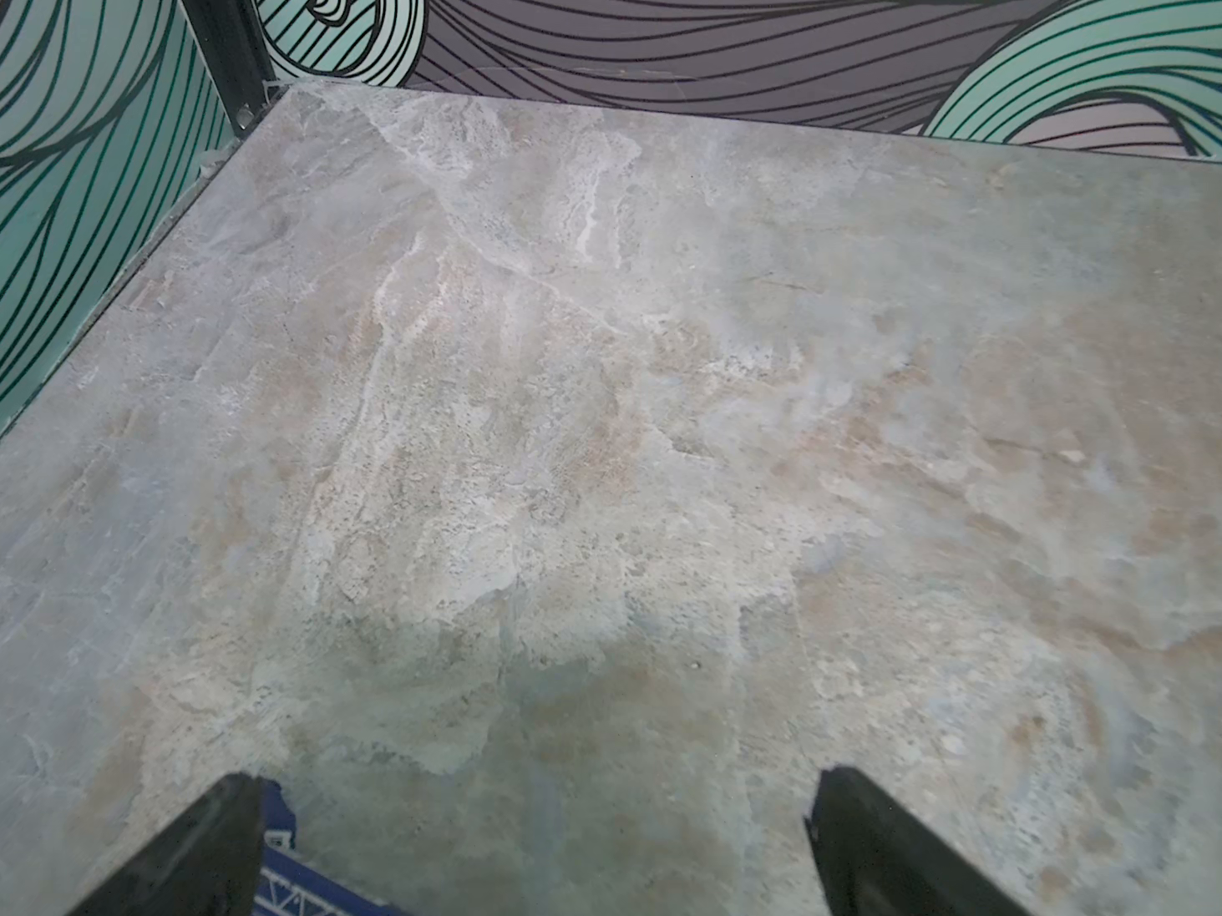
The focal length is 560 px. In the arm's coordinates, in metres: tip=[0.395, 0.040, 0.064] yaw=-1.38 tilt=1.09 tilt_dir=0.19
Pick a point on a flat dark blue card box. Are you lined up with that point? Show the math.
Flat dark blue card box: pixel (337, 912)
Spot straight below the gripper: (539, 824)
Offset right in the image ≈ -0.045 m
Offset up in the image ≈ -0.017 m
Image right, in the arm's axes = (cos(yaw), sin(yaw)) = (cos(-1.38), sin(-1.38)) = (0.190, -0.982)
Image up, in the arm's axes = (-sin(yaw), cos(yaw)) = (0.982, 0.190)
Move = offset right × image right + offset up × image up = -0.045 × (0.190, -0.982) + (-0.017) × (0.982, 0.190) = (-0.025, 0.041) m
New position = tip + move = (0.395, 0.040) + (-0.025, 0.041) = (0.370, 0.081) m
Length of the move = √((-0.025)² + 0.041²) = 0.048 m
Lined up (within 0.02 m)? 0.048 ≥ 0.02, so no
